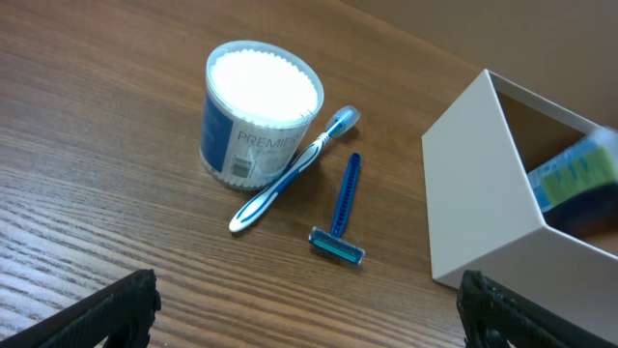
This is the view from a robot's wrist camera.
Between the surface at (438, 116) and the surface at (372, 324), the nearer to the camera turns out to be the surface at (372, 324).
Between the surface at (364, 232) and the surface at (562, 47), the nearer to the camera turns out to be the surface at (364, 232).
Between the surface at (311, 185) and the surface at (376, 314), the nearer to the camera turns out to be the surface at (376, 314).
